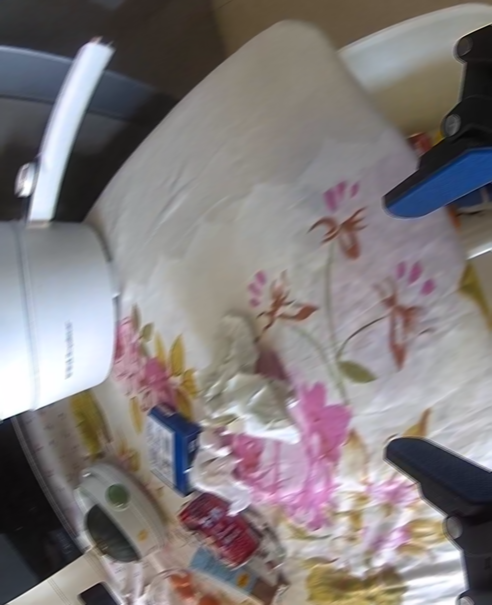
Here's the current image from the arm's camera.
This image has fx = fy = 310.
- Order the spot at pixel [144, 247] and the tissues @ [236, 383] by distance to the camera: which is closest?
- the tissues @ [236, 383]
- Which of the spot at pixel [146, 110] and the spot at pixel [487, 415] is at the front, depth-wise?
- The nearer one is the spot at pixel [487, 415].
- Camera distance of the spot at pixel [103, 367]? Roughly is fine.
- The spot at pixel [103, 367] sits about 335 mm away.
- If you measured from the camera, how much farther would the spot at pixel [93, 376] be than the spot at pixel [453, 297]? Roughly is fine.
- It's 182 mm farther away.
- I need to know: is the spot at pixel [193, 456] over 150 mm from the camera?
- yes
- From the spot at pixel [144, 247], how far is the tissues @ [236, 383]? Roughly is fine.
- Best guess: 183 mm.
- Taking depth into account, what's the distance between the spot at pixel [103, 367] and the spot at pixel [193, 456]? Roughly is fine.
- The distance is about 148 mm.
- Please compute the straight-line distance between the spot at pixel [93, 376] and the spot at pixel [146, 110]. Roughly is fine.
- ~364 mm
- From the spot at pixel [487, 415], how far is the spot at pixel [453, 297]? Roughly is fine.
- Around 80 mm.
